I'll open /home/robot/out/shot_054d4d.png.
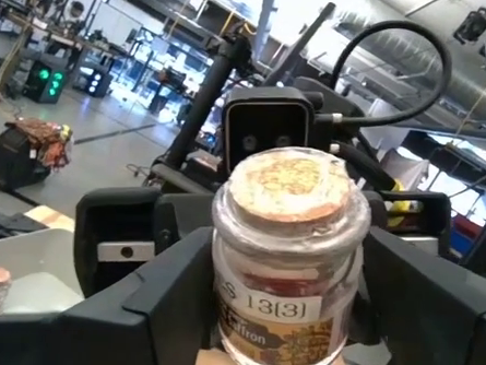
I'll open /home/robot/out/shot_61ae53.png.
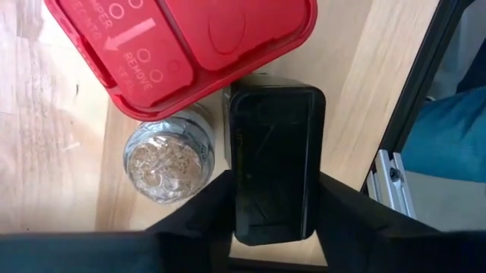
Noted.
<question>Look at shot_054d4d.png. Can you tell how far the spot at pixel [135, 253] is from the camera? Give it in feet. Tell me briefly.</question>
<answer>Estimated at 0.6 feet.</answer>
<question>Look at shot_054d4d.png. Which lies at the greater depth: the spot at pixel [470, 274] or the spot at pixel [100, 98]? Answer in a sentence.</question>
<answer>It's the spot at pixel [100, 98].</answer>
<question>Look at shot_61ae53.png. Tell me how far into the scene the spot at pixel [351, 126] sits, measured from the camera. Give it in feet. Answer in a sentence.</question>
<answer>I'd say 0.6 feet.</answer>
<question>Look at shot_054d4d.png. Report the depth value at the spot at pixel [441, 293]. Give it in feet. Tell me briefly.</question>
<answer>Looks like 0.2 feet.</answer>
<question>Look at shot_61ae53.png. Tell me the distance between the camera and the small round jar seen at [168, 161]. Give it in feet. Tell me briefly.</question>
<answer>Estimated at 0.3 feet.</answer>
